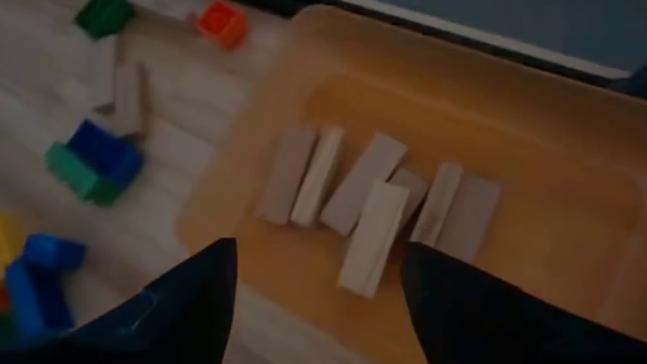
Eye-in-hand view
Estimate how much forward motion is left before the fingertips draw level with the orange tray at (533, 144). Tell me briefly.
6.8 in from the fingertips.

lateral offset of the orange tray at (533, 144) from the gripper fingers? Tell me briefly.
Best guess: 6.2 in right.

